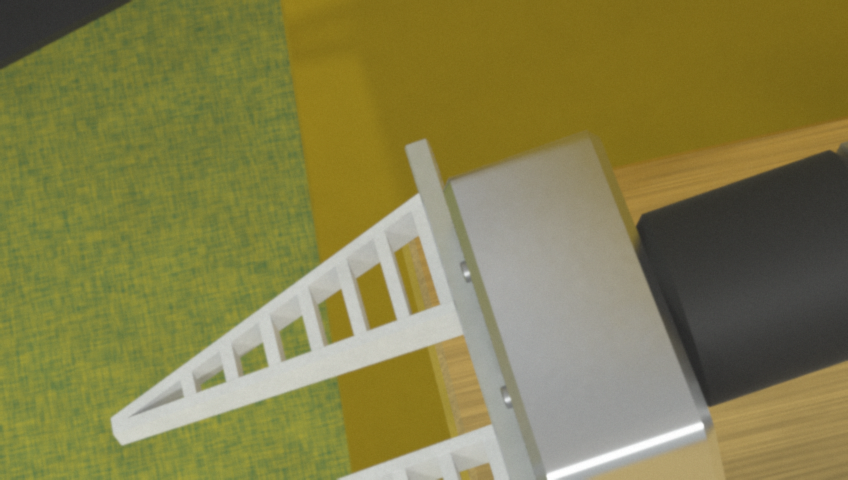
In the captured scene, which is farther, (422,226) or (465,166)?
(465,166)

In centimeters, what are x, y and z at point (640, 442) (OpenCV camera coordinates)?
(4.4, 4.1, 37.8)

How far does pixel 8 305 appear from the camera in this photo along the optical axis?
5.037 feet

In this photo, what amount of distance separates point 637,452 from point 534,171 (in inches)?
2.92

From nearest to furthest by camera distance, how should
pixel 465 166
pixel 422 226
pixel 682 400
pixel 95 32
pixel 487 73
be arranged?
pixel 682 400
pixel 422 226
pixel 487 73
pixel 465 166
pixel 95 32

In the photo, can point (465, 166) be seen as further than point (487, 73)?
Yes

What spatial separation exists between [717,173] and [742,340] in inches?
6.52

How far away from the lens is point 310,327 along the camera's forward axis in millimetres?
433

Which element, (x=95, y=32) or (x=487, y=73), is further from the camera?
(x=95, y=32)

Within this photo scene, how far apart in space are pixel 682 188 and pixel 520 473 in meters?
0.178

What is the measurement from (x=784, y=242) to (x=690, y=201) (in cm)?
2.6

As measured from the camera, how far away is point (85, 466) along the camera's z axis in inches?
58.00

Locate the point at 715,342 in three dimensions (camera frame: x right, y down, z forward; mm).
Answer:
(62, 22, 396)

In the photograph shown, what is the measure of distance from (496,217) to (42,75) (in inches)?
50.13

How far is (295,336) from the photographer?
1520 millimetres

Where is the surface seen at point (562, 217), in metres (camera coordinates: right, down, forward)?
(0.031, -0.005, 0.412)

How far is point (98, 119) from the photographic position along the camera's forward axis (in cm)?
161.2

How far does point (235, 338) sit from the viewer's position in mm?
436

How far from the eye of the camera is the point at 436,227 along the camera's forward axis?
0.438 meters

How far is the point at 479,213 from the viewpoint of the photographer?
41.7cm

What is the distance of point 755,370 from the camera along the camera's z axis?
0.402m

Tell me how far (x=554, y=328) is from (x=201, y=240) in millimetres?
1182

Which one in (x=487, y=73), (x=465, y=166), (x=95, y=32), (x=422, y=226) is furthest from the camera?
(x=95, y=32)
